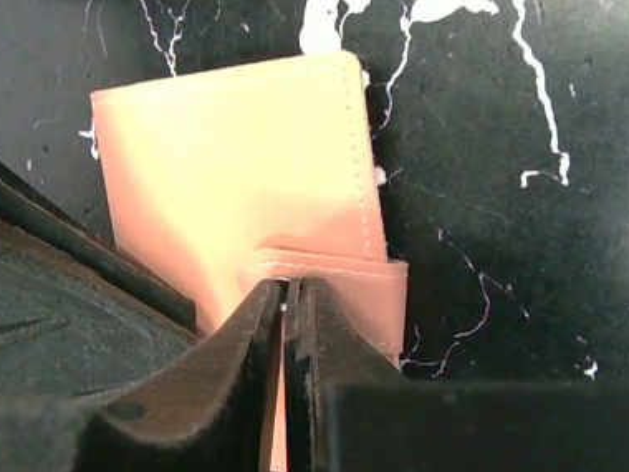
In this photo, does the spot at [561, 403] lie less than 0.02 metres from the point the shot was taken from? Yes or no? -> No.
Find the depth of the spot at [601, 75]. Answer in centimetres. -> That's 13.3 centimetres.
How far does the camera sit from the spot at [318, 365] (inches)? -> The spot at [318, 365] sits about 3.6 inches away.
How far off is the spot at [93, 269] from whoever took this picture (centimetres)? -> Approximately 16.1 centimetres.
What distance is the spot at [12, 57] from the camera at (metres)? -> That's 0.203 metres.
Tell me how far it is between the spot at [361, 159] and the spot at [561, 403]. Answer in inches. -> It's about 4.4 inches.
